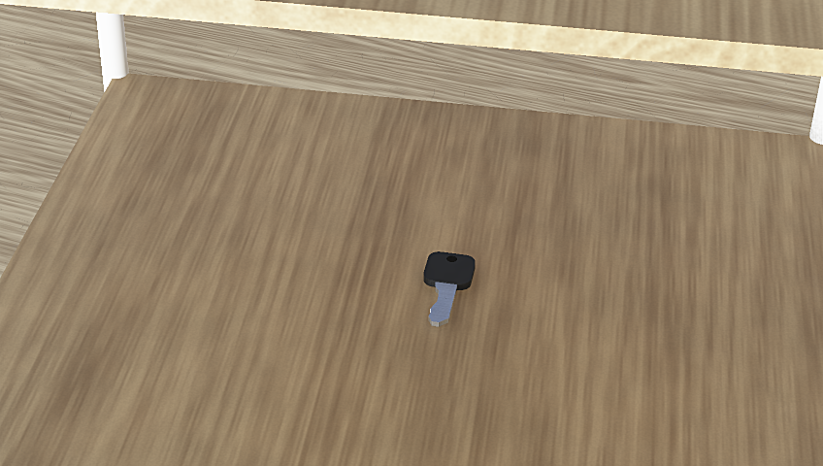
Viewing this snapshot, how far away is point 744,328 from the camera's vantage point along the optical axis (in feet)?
1.929

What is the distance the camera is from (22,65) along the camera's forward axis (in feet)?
9.253

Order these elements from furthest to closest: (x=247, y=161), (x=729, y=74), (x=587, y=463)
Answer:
1. (x=729, y=74)
2. (x=247, y=161)
3. (x=587, y=463)

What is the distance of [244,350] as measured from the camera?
572 millimetres

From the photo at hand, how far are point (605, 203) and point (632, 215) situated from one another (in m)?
0.013

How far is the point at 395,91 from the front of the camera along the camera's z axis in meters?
2.777

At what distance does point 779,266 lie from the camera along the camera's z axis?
2.029 feet

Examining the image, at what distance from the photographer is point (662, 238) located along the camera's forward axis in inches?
24.86

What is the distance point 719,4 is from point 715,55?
0.053ft

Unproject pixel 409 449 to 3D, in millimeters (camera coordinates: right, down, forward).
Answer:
(-1, 72, 534)

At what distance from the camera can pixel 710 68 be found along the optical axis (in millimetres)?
2863

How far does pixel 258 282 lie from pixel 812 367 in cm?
20.4

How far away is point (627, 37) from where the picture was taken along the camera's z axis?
1.097ft

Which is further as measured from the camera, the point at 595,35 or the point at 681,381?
the point at 681,381

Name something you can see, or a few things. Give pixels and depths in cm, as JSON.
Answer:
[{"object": "key", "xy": [446, 282], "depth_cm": 60.1}]

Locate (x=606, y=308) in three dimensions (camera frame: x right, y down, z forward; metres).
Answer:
(0.072, 0.028, 0.596)

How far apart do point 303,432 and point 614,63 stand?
7.850ft

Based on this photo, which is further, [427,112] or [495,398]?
[427,112]
